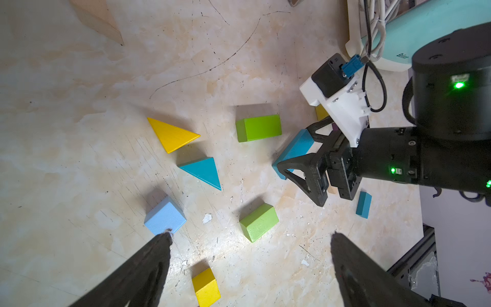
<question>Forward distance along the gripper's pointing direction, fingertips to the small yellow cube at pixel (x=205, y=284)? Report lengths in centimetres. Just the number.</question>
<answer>5.1</answer>
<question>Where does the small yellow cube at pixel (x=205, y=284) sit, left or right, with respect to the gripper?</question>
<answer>left</answer>
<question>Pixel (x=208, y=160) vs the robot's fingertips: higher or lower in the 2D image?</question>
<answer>higher</answer>
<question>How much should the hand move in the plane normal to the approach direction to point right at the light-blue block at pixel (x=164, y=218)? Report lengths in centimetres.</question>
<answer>left: 8.7; down: 5.5</answer>
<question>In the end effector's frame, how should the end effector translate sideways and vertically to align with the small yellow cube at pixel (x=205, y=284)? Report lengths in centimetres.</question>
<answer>left: 5.0; down: 14.1</answer>
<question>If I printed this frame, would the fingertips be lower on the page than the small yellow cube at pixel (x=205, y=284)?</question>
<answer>no</answer>
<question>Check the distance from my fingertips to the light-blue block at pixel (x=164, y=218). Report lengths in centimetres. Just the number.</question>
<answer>12.2</answer>
